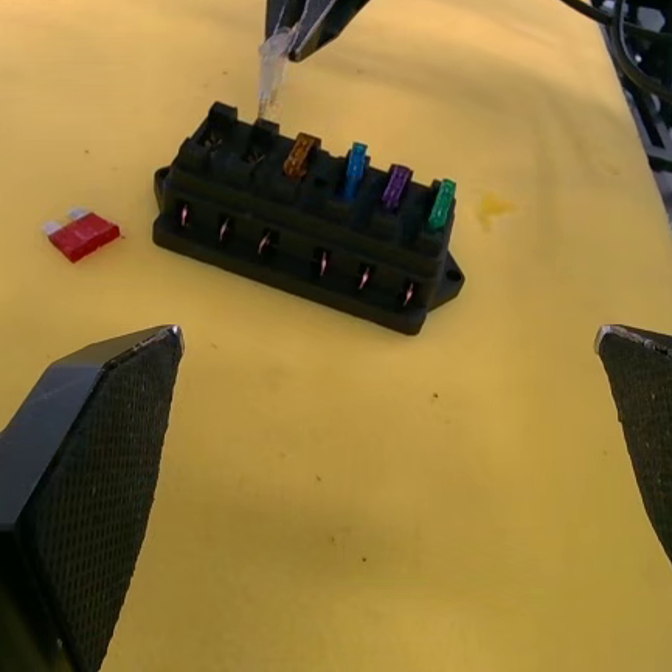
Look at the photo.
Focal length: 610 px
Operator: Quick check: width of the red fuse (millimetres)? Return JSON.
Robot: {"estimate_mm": 18}
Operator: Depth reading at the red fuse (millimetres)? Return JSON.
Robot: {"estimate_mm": 200}
